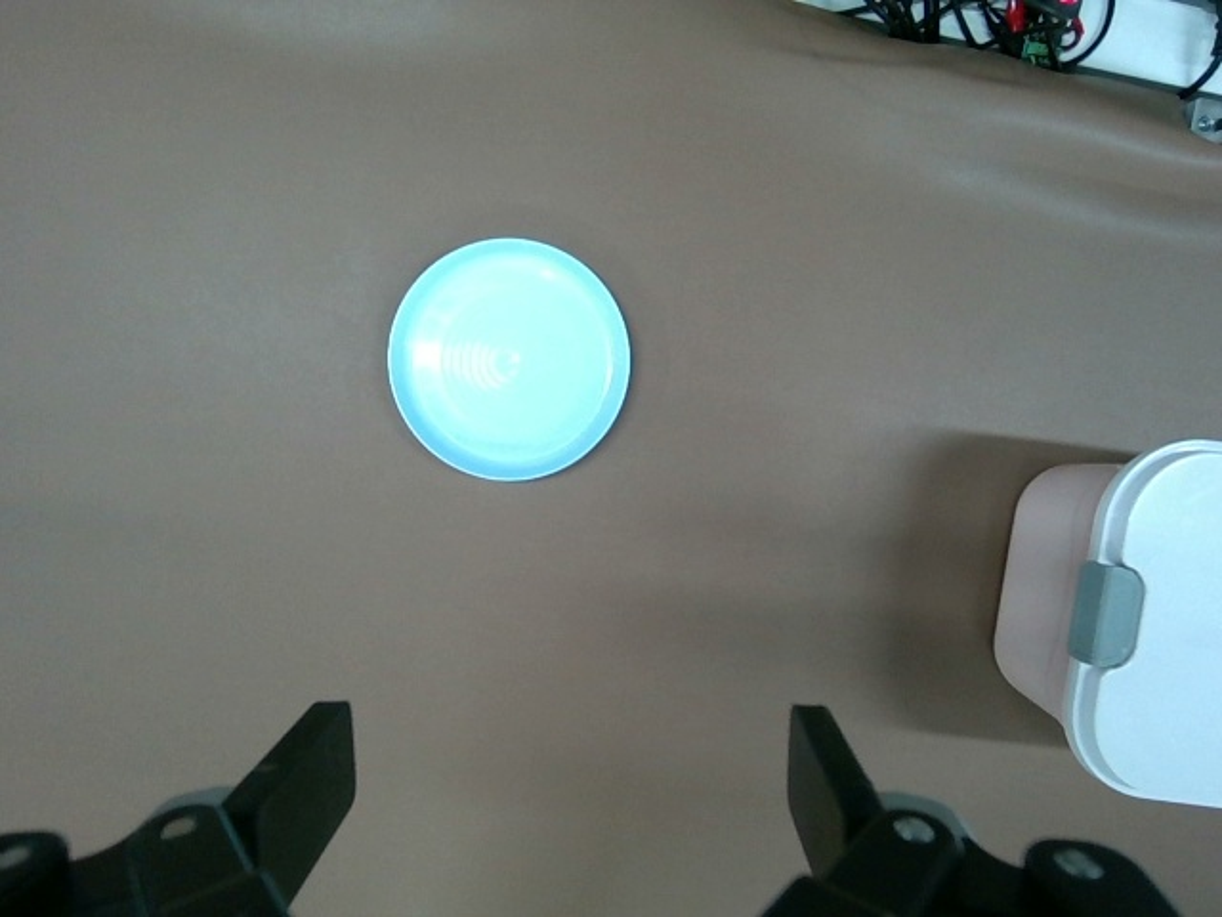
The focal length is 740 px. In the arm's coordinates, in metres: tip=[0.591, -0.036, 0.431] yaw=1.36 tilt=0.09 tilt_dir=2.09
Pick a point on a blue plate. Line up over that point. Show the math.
Blue plate: at (506, 358)
Spot straight below the gripper: (570, 529)
Error right in the picture ≈ -0.047 m
Error up in the picture ≈ 0.137 m
Picture right, in the arm's axes = (cos(yaw), sin(yaw)) = (cos(1.36), sin(1.36)) = (0.209, 0.978)
Picture up, in the arm's axes = (-sin(yaw), cos(yaw)) = (-0.978, 0.209)
Move = error right × picture right + error up × picture up = -0.047 × (0.209, 0.978) + 0.137 × (-0.978, 0.209) = (-0.144, -0.017) m
Goal = tip + move = (0.591, -0.036) + (-0.144, -0.017) = (0.447, -0.053) m
Length of the move = √((-0.144)² + (-0.017)²) = 0.145 m
Already lined up (within 0.02 m)? 0.145 ≥ 0.02, so no
